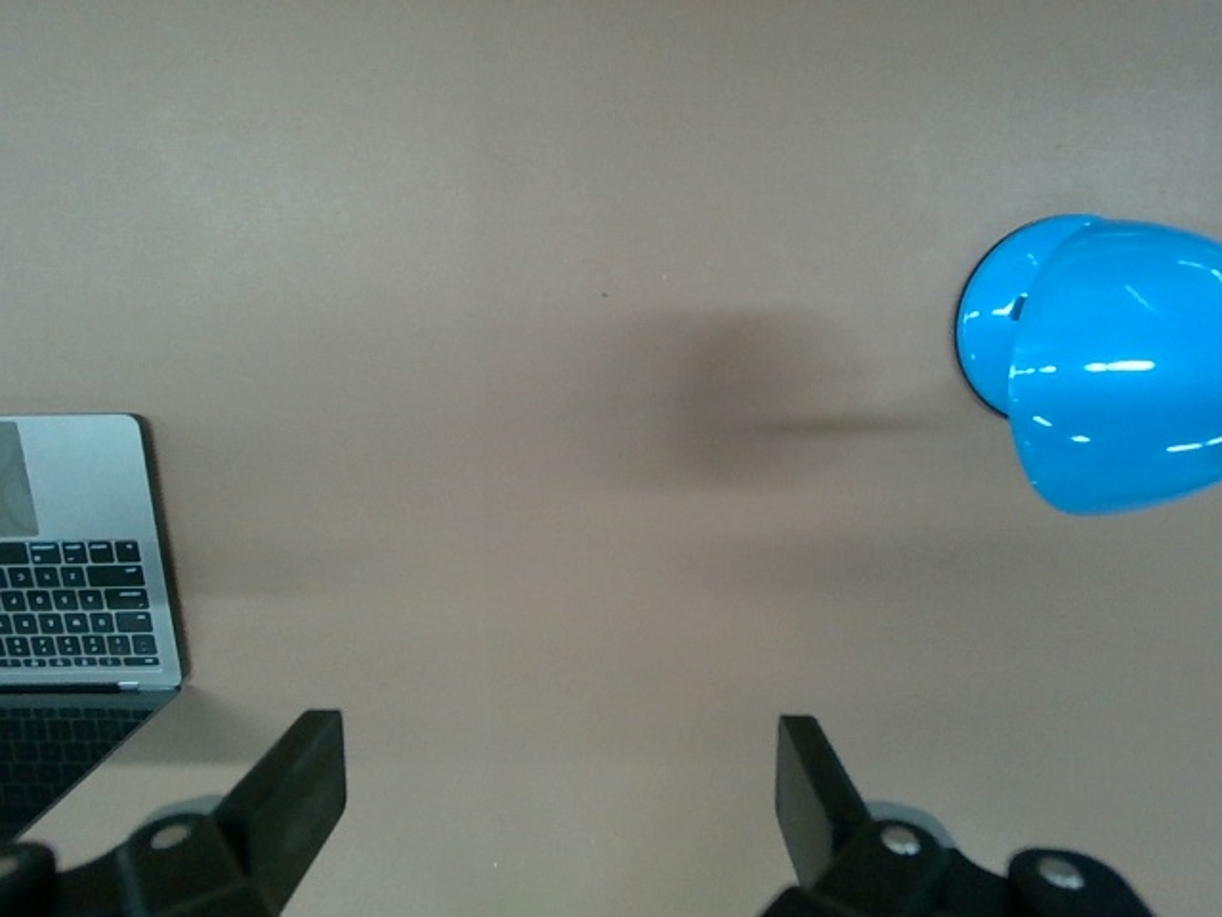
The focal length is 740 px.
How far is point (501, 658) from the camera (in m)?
0.56
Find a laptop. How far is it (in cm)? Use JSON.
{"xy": [90, 660], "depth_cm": 55.3}
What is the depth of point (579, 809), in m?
0.59
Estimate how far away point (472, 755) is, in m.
0.58
